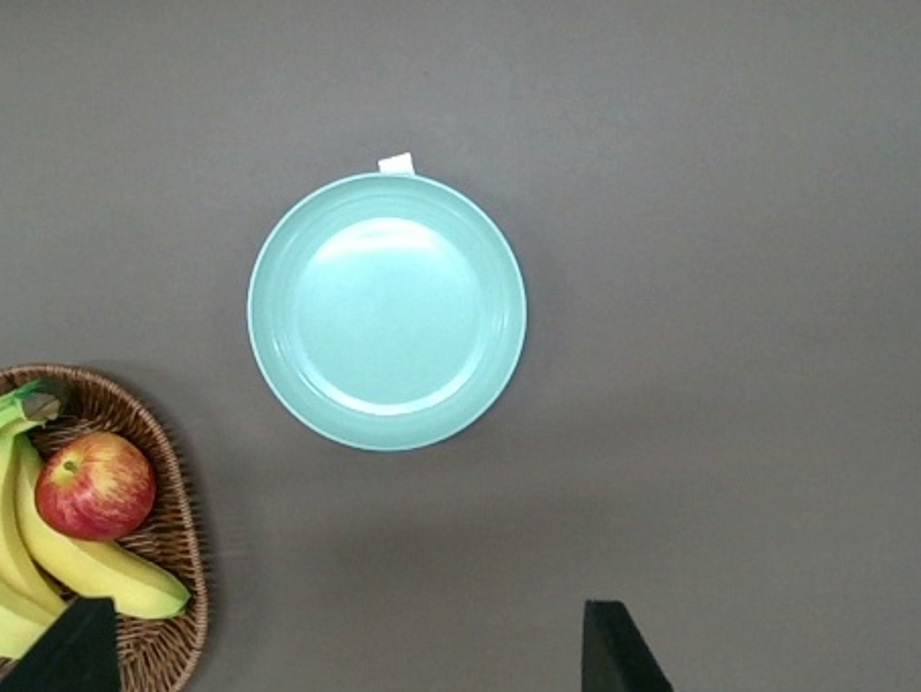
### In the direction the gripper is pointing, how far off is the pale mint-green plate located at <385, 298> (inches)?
16.5 in or so.

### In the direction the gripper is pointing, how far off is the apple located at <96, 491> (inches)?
14.2 in or so.

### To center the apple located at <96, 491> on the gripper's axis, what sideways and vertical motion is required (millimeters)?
It's 197 mm left and 87 mm down.

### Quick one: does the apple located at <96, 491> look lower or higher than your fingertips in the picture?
In the picture, the apple located at <96, 491> appears higher than the fingertips.

